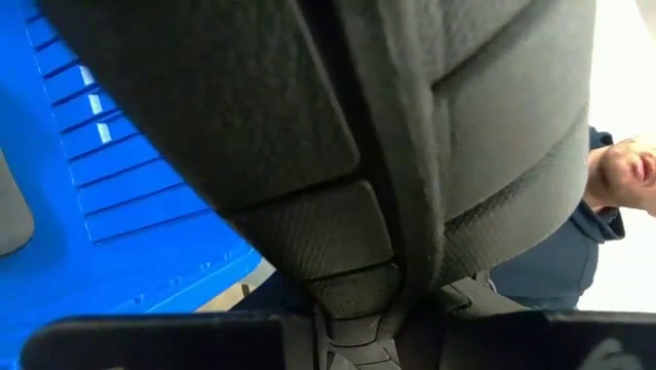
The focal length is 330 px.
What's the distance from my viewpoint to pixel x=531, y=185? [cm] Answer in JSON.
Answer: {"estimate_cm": 6.6}
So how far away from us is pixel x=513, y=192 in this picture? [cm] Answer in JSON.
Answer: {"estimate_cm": 6.6}
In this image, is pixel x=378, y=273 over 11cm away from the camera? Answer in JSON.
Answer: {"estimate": false}
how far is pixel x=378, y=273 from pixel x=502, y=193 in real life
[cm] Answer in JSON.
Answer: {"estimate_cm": 3.0}
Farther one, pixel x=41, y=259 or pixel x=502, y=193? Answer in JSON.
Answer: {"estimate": "pixel x=41, y=259"}
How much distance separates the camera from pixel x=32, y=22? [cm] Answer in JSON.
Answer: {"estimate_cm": 36.8}
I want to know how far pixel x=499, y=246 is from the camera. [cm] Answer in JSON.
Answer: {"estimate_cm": 7.1}
